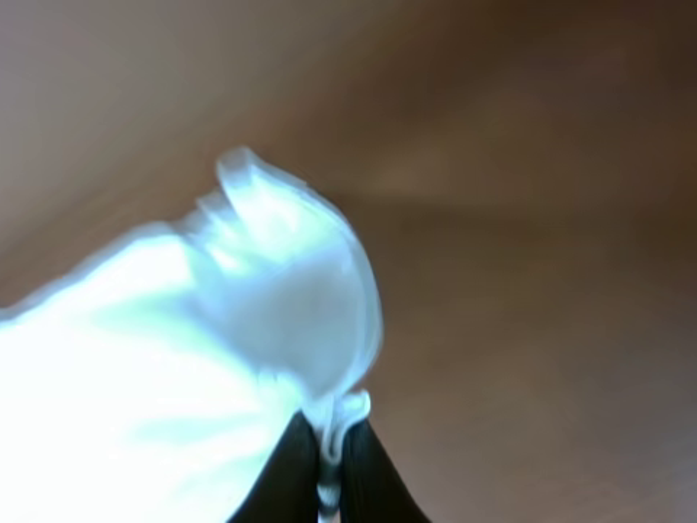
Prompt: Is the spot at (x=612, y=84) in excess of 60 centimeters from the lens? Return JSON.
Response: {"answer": false}

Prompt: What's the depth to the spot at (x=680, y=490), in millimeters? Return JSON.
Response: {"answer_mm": 372}

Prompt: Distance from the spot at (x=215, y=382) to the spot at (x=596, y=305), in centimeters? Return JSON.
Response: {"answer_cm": 37.0}

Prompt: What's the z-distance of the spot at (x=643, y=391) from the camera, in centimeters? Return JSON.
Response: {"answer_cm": 39.0}

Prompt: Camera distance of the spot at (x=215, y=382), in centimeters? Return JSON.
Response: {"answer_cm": 48.4}

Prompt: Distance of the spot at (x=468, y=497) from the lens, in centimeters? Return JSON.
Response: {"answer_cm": 41.0}

